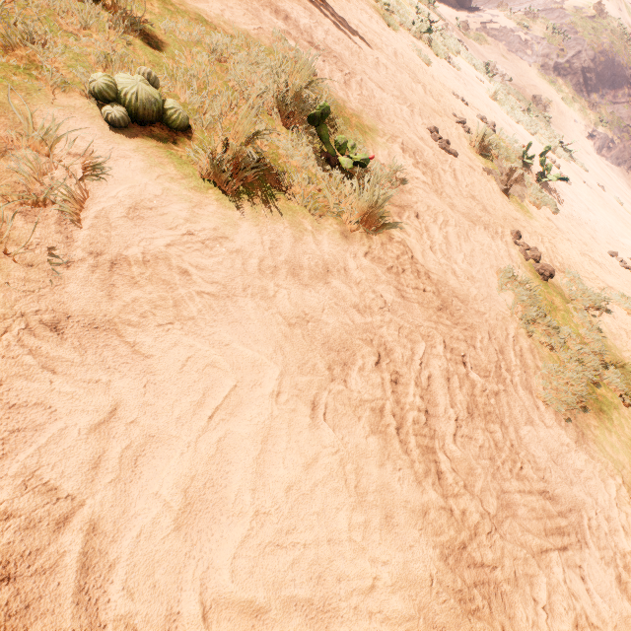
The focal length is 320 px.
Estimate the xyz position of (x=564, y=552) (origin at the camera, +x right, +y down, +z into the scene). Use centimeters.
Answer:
(151, 144, 192)

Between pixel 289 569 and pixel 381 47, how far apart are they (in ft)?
28.0

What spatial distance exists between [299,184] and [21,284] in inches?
66.0

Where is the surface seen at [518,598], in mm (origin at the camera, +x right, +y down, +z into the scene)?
(1022, 1429, 1591)

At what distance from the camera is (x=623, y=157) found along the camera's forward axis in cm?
2520

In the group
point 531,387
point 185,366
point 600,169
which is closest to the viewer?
point 185,366

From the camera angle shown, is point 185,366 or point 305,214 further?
point 305,214

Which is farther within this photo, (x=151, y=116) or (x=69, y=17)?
(x=69, y=17)

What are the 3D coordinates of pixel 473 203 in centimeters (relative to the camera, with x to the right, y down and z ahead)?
(218, -154, 435)

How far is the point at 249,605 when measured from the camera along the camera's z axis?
107 cm

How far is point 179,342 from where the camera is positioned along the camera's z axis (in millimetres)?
1384

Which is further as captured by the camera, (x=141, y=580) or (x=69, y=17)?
(x=69, y=17)

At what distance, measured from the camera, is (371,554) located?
1.35 metres

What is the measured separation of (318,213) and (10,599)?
93.6 inches

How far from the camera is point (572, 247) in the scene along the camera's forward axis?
595 cm

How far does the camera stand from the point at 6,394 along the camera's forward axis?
3.44 ft

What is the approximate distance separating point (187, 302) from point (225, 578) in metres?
1.10

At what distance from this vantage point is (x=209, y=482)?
120 centimetres

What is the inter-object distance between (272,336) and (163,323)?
53cm

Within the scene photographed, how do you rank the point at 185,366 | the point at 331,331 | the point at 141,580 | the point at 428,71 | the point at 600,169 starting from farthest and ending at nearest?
the point at 600,169 → the point at 428,71 → the point at 331,331 → the point at 185,366 → the point at 141,580

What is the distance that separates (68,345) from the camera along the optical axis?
1192 mm

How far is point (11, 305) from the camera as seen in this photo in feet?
3.79

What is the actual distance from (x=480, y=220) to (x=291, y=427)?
4041mm
